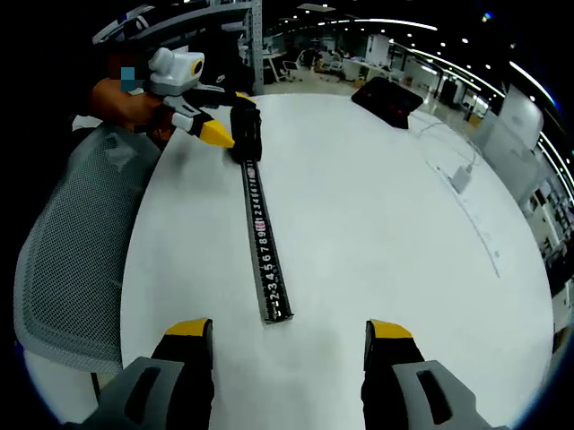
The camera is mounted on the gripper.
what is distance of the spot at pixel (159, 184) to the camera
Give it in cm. ~26.6 cm
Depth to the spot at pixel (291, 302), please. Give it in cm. ~17.0 cm
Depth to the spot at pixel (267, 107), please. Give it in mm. ~443 mm
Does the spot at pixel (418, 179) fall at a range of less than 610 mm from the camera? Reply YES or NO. YES
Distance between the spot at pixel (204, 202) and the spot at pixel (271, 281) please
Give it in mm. ~149 mm
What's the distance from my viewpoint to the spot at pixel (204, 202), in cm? ~24.0 cm
